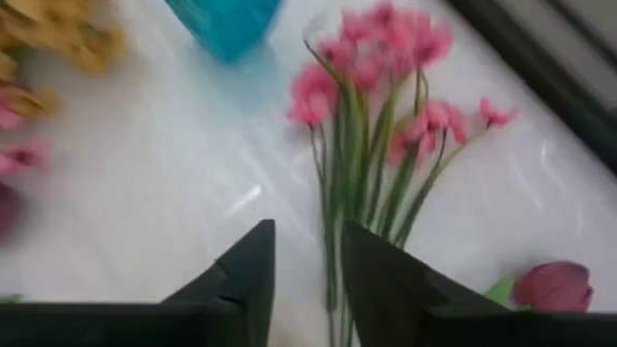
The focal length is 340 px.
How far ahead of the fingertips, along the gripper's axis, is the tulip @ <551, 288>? The tulip @ <551, 288> is 7.1cm ahead.
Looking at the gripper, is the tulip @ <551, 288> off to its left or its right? Looks like right.
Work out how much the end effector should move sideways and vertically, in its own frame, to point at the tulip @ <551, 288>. It's 15.4cm right and 8.2cm down.
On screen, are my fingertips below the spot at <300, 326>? No.
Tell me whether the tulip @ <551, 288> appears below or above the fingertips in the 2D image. The tulip @ <551, 288> appears below the fingertips in the 2D image.
